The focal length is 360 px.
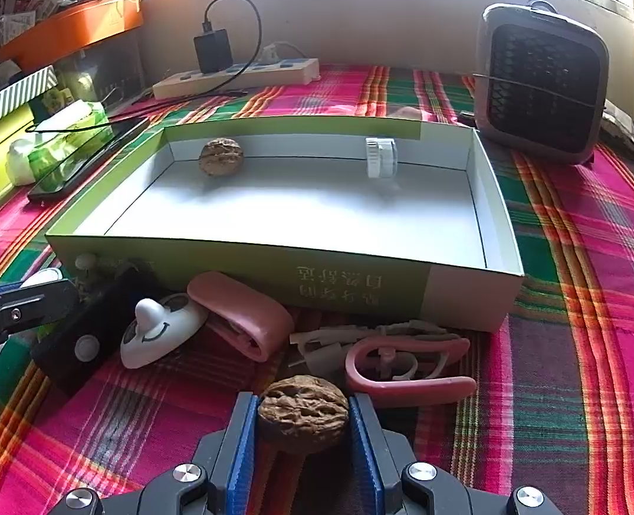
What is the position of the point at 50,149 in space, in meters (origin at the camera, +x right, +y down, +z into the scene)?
(-0.310, -0.143, 0.333)

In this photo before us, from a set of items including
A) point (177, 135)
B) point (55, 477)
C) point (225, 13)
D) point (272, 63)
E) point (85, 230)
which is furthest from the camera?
point (225, 13)

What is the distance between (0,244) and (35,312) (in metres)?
0.225

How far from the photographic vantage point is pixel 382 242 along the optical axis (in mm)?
191

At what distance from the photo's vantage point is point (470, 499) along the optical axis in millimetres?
64

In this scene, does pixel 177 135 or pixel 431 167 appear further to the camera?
pixel 177 135

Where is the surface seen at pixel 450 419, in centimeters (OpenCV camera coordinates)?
(5.0, 5.8, 11.8)

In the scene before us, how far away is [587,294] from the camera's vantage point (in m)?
0.157

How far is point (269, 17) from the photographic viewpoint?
0.520 m

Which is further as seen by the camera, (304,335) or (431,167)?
(431,167)

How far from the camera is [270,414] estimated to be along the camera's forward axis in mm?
102

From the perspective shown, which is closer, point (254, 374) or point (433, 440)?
point (433, 440)

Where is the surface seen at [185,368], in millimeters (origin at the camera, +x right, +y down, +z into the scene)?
(-56, 46, 142)

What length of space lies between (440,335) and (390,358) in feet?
0.081

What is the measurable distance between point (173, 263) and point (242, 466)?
0.336 ft

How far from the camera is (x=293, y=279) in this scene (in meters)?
0.147

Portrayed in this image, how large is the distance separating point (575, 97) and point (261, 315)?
293 millimetres

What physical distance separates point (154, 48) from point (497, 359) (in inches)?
29.27

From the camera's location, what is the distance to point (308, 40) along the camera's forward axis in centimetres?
53.5

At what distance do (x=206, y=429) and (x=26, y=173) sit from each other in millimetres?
405

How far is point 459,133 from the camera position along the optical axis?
0.228 meters

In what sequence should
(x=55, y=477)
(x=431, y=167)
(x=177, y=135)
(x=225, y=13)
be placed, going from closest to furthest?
1. (x=55, y=477)
2. (x=431, y=167)
3. (x=177, y=135)
4. (x=225, y=13)

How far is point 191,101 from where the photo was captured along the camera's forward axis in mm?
461
